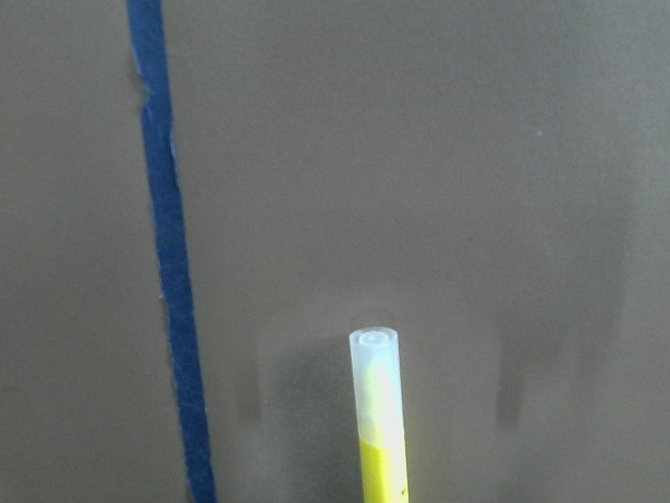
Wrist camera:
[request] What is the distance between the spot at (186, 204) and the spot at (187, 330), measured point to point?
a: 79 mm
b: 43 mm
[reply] b
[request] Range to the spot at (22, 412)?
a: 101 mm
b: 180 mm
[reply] b
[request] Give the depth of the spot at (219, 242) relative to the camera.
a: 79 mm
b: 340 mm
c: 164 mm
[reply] c
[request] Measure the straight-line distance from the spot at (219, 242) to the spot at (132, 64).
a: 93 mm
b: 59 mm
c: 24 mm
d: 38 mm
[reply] b
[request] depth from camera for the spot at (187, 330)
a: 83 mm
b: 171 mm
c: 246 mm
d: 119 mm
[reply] b
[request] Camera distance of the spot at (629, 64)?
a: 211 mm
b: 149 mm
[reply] b
